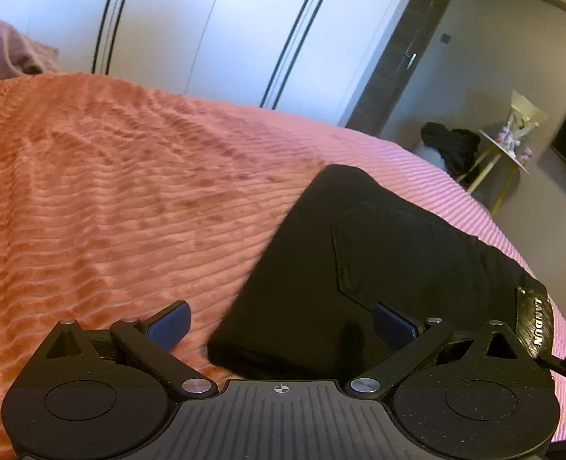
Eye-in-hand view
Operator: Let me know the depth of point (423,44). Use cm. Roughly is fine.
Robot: 260 cm
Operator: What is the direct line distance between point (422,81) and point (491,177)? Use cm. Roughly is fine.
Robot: 144 cm
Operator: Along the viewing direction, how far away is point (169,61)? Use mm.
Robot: 1169 mm
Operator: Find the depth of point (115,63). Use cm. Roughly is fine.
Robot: 106 cm
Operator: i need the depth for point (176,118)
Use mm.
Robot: 392 mm
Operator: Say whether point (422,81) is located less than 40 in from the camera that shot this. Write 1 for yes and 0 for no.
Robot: 0
